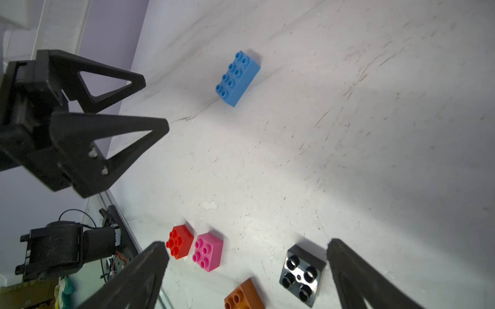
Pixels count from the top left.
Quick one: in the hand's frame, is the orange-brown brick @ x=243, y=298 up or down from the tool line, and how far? down: 12.6 centimetres
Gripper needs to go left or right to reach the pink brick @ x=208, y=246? left
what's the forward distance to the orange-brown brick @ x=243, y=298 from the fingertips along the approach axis around 3.7 centimetres
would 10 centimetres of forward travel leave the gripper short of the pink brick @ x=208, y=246 no
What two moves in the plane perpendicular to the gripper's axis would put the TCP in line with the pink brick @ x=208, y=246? left: 4.6 centimetres / down: 11.3 centimetres
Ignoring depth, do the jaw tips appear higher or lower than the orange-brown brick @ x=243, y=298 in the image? higher
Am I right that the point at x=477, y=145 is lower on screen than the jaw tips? no
